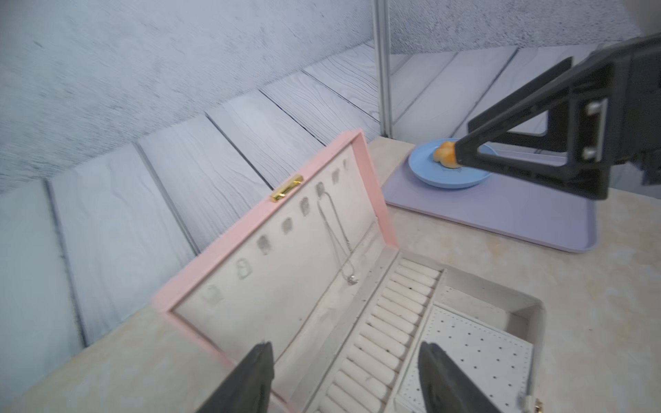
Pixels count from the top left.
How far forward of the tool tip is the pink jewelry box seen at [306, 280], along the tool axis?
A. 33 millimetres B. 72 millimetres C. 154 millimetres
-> C. 154 millimetres
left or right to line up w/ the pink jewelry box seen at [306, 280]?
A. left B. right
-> A. left
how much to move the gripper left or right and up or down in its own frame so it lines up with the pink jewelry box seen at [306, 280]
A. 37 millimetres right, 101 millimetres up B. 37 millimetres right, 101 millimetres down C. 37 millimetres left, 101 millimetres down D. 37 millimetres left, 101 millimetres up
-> C. 37 millimetres left, 101 millimetres down
